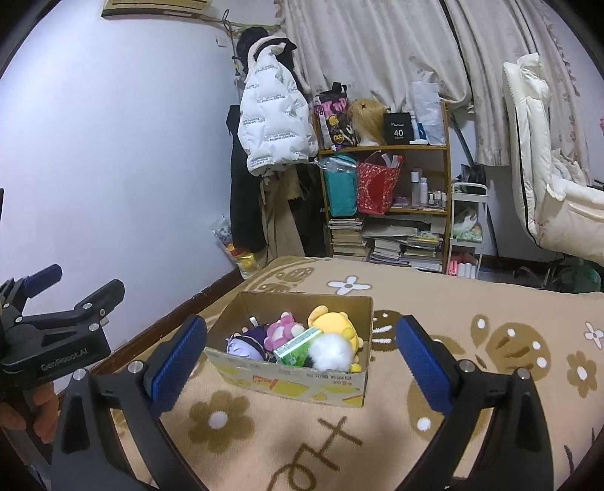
Query: how far between the beige flower-patterned blanket at (400,439) and the point at (222,413)
(in centimeters)
Result: 28.1 centimeters
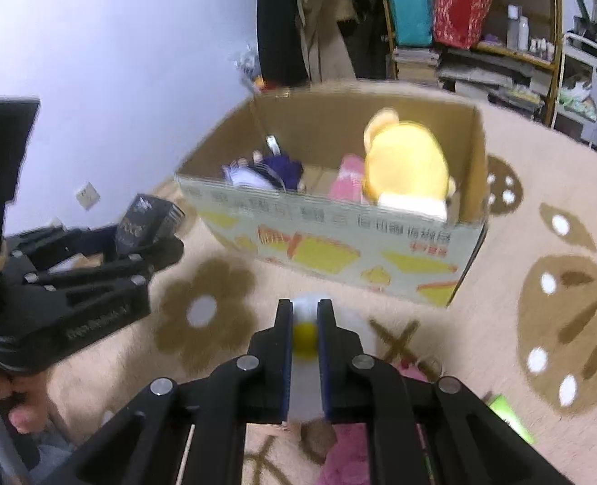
Query: how far between the box at (341,252) and the point at (476,230)
(in centimeters)
Result: 10.2 centimeters
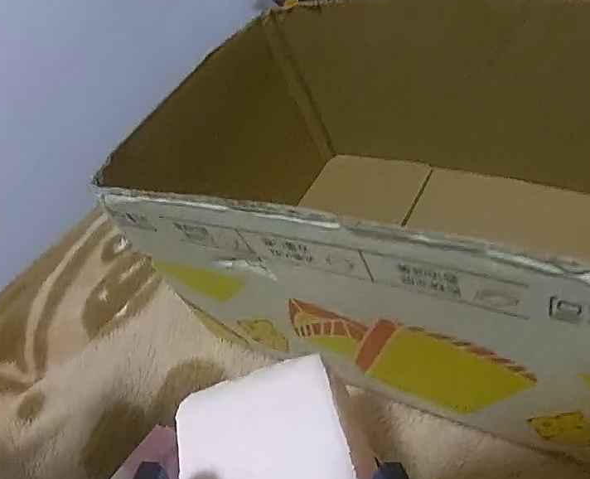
Query: how far between the open cardboard box at (538,309) and the point at (553,273)
(in centimeters)
Result: 1.5 centimeters
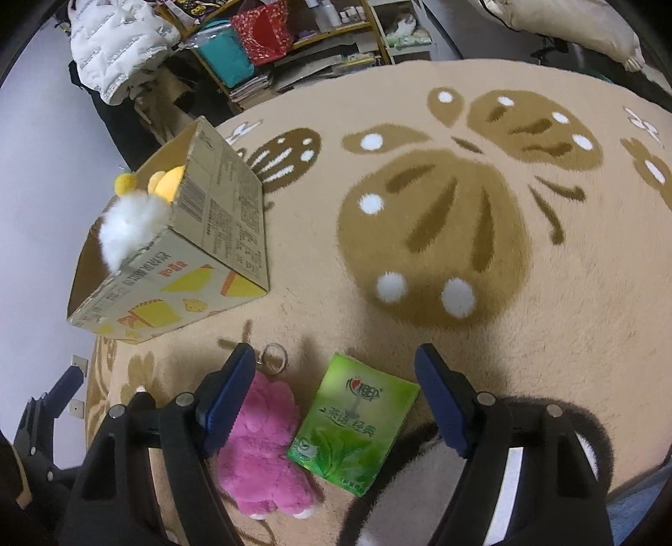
Query: how far between the green tissue pack at (353,424) and the white fluffy toy at (126,227)
(in centimeters)
Result: 18.1 centimeters
